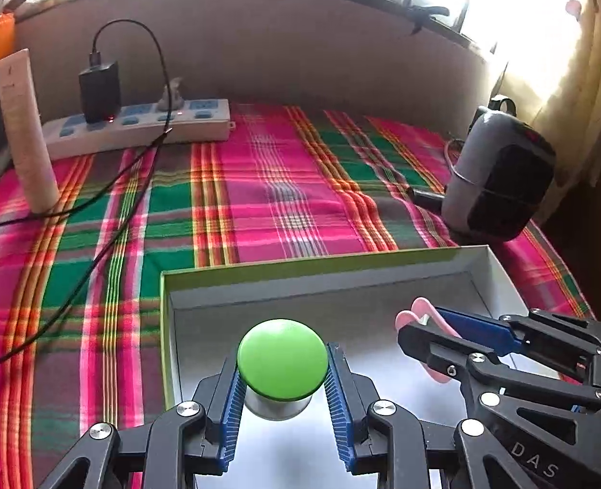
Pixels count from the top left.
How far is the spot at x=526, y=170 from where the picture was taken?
About 21.1 centimeters from the camera.

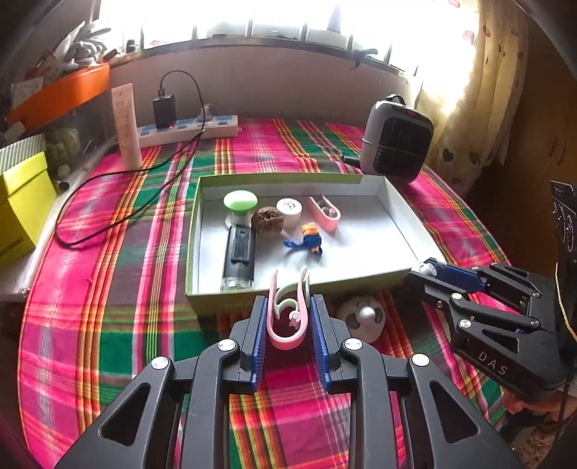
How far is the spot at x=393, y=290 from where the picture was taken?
About 20.0 centimeters from the camera.

